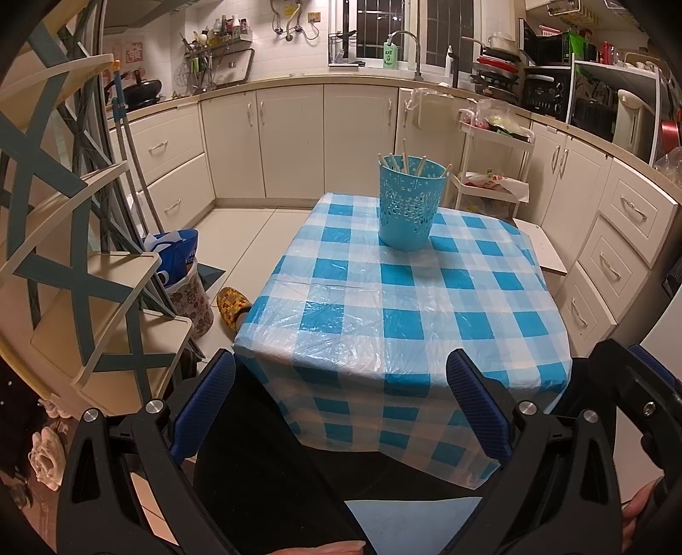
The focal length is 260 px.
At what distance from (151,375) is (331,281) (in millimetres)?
374

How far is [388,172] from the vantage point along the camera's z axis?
43.4 centimetres

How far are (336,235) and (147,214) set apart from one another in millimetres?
865

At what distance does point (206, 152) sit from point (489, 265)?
162.4 centimetres

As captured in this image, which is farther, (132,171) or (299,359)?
(132,171)

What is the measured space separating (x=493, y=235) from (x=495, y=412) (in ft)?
2.036

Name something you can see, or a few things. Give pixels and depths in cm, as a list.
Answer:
- desk (408,299): 40.7 cm

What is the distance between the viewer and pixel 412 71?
4.535ft

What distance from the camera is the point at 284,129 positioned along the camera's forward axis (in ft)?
4.121

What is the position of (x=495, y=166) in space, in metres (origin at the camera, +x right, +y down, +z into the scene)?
(0.856, -0.603, 1.165)

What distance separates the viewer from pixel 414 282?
44.0 centimetres

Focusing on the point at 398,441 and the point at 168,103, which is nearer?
the point at 398,441

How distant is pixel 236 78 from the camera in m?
1.367

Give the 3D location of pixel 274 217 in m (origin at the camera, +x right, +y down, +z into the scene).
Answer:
(-0.382, -0.353, 1.496)

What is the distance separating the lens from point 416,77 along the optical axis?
1370 millimetres

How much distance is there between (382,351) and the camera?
1.087 feet

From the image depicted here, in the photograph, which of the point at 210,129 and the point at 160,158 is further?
the point at 210,129

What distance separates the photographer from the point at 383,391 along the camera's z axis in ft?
1.033
